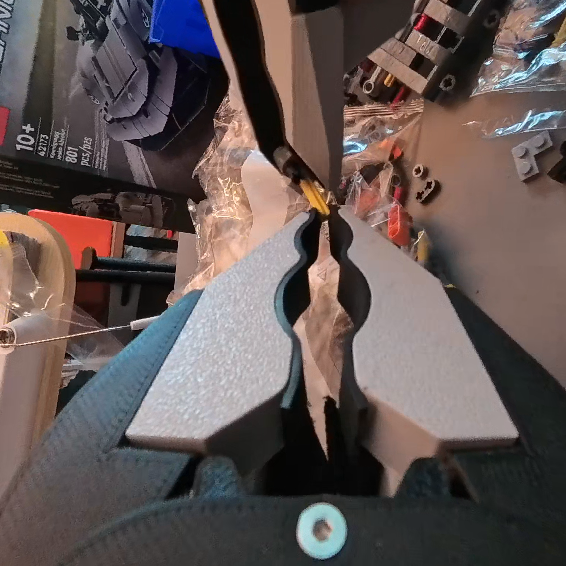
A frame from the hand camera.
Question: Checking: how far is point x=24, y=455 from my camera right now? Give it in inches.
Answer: It's about 10.5 inches away.

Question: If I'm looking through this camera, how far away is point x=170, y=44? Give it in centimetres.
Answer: The camera is 45.3 centimetres from point x=170, y=44.

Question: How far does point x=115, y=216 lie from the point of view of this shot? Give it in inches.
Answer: It's roughly 19.4 inches from the lens.

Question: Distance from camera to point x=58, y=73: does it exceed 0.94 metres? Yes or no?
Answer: no

